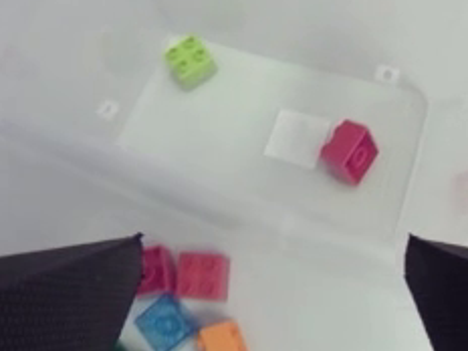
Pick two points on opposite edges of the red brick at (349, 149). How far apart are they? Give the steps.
Actual size ~ 4.0 cm
Opposite edges: (333, 178), (364, 126)
Size in the image = sqrt((364 - 333)**2 + (178 - 126)**2) = 61 px
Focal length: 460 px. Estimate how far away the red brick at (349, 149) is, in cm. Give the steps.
Distance from the camera = focal length * actual size / size in the image = 460 * 4.0 / 61 = 30.2 cm
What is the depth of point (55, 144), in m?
0.164
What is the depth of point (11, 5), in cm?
23.2
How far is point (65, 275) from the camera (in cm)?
7.0
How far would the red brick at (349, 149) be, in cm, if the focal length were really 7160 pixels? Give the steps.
Distance from the camera = focal length * actual size / size in the image = 7160 * 4.0 / 61 = 469.5 cm
